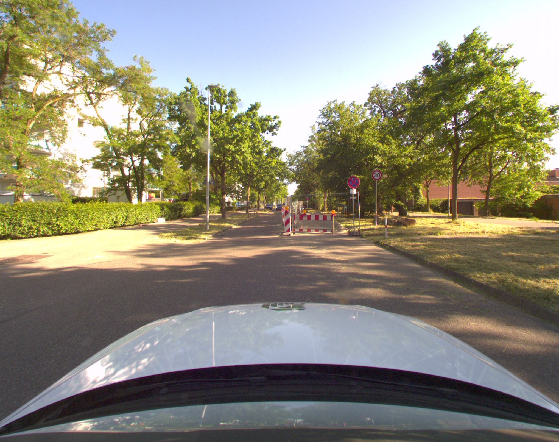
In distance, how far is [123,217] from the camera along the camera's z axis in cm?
1633

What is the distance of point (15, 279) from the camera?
20.0ft

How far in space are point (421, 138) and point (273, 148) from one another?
1811 centimetres

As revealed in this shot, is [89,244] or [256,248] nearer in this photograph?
[256,248]

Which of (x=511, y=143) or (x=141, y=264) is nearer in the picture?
(x=141, y=264)

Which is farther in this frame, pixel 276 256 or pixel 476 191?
pixel 476 191

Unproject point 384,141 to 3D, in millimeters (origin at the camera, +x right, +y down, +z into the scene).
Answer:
(8561, -6475, 21339)

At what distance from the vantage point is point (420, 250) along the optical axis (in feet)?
25.3

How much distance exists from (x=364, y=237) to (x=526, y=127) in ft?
32.0

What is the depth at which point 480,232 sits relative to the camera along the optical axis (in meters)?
12.3

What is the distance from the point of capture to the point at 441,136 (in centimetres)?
1422

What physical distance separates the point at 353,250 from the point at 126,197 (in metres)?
25.6

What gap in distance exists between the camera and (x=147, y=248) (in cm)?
1020

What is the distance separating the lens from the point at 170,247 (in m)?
10.5

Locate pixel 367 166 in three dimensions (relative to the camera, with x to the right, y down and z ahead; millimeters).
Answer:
(7199, -4431, 21488)

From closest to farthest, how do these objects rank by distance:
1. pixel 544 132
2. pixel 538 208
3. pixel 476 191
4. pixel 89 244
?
pixel 89 244 → pixel 544 132 → pixel 538 208 → pixel 476 191

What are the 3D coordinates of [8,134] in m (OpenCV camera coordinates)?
(-14.02, -4.40, 13.49)

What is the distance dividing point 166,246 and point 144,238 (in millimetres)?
2541

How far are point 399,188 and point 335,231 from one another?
34.5 ft

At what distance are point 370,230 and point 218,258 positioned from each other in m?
8.25

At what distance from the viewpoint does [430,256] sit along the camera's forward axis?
22.8ft

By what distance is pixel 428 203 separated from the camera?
34269mm

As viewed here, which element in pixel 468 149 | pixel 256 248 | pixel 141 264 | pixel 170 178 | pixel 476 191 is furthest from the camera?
pixel 170 178
